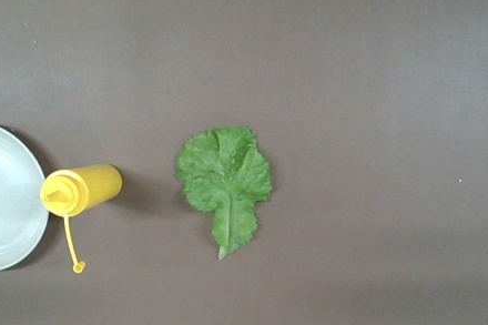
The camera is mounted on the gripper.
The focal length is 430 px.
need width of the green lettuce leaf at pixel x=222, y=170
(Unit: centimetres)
approximately 11 centimetres
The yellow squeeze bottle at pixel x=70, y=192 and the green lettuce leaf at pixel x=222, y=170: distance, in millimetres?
approximately 196 millimetres
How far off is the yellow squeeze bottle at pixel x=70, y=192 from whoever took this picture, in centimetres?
approximately 42 centimetres
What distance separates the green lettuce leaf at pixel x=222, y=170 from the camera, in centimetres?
approximately 54 centimetres
